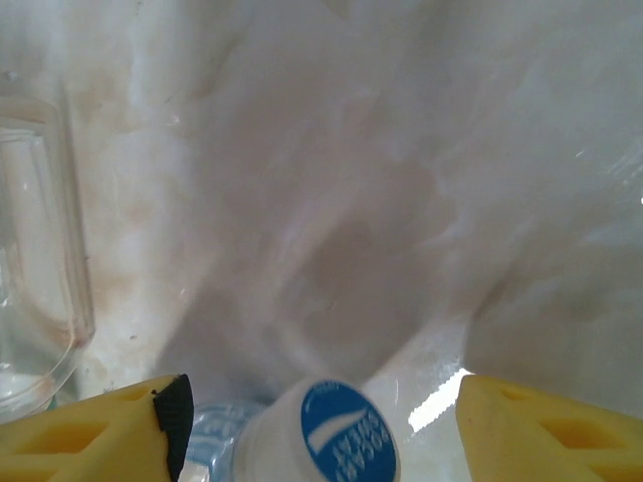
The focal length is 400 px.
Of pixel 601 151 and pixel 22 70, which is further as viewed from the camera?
pixel 22 70

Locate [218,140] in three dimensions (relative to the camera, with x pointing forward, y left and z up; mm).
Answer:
(107, 28, 29)

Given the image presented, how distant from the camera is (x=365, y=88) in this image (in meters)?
0.088

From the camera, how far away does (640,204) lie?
7.6 cm

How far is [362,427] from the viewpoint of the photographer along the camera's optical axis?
88 mm

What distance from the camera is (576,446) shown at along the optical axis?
71mm

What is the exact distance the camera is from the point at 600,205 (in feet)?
0.256

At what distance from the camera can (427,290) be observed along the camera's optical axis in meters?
0.098

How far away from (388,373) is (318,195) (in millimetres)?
53

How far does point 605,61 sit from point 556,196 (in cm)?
2.5

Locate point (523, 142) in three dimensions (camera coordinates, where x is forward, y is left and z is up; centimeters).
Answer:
(8.0, -4.1, 2.1)

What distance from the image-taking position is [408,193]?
9.2cm

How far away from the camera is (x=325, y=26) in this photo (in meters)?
0.088

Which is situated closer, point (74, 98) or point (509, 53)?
point (509, 53)

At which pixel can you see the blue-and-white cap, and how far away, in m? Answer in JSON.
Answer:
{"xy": [348, 431], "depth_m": 0.085}

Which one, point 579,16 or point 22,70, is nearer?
point 579,16

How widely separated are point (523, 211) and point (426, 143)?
25 mm
